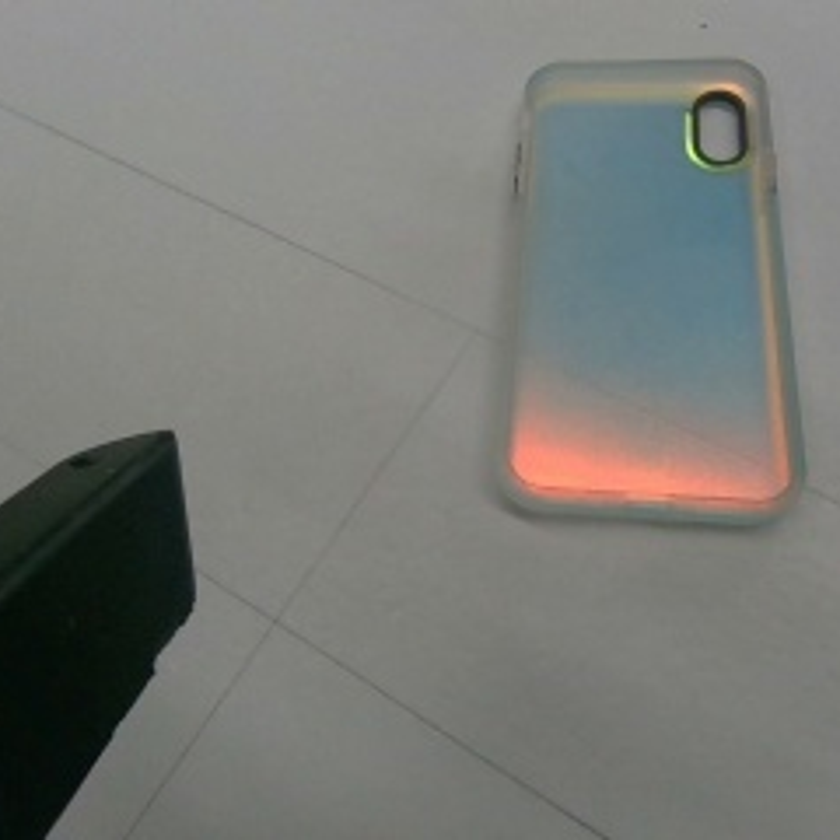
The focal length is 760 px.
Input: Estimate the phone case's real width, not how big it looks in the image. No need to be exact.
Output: 73 mm.
